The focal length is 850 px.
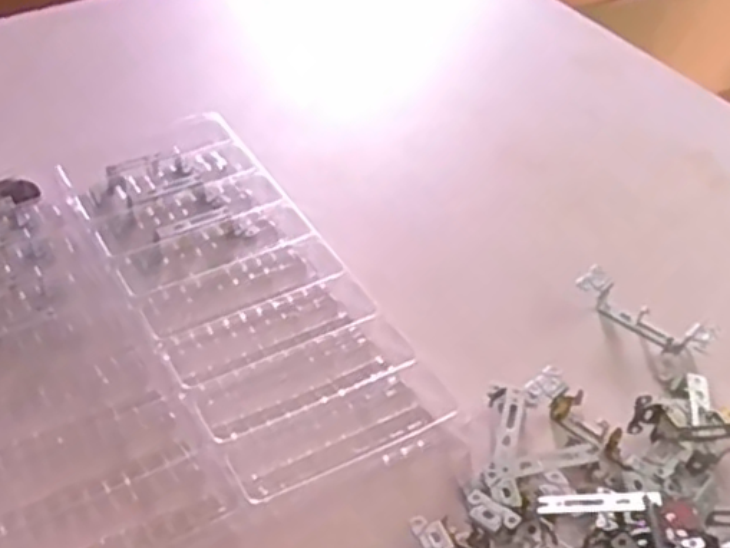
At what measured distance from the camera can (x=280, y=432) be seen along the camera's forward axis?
23.25 inches

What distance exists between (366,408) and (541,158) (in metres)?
0.395

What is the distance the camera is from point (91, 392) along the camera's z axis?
613 millimetres

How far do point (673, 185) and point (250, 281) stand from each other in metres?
0.416

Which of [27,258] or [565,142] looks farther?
[565,142]

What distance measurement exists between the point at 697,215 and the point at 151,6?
0.689m

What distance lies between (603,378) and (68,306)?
0.429 meters

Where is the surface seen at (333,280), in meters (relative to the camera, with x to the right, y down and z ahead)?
(-0.028, 0.006, 0.697)

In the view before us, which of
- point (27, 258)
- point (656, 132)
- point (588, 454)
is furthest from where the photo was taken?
point (656, 132)

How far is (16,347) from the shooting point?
63.5 cm

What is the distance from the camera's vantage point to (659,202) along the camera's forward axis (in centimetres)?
83.6

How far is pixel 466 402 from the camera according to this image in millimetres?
625

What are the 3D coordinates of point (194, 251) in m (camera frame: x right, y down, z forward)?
(-0.152, -0.019, 0.740)

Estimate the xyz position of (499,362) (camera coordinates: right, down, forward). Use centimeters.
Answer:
(10.2, 6.9, 68.0)

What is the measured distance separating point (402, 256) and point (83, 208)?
0.962 ft

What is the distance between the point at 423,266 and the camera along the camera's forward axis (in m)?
0.773

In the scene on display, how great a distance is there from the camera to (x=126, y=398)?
24.03 inches

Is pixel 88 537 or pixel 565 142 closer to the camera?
pixel 88 537

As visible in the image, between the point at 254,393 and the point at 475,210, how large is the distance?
1.050ft

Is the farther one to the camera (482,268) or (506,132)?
(506,132)

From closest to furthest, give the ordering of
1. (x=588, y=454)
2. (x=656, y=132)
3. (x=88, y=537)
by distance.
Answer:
(x=88, y=537) < (x=588, y=454) < (x=656, y=132)

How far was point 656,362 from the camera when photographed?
0.686m

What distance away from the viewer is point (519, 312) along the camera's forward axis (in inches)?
28.76
